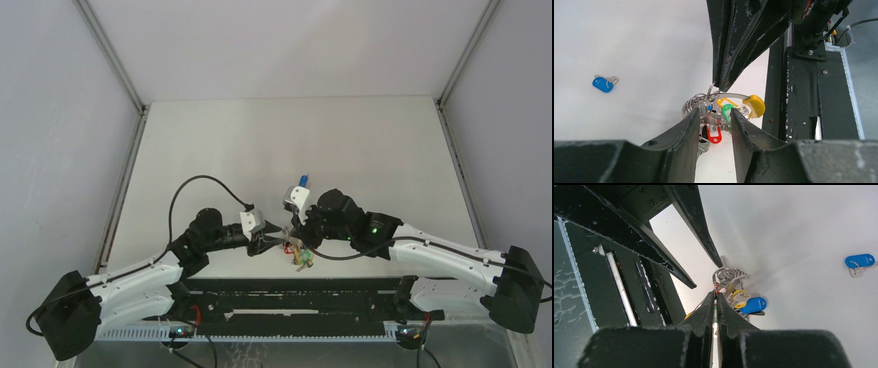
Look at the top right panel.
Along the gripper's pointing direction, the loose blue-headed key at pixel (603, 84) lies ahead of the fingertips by 0.134 m.
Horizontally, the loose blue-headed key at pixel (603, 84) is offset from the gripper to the left.
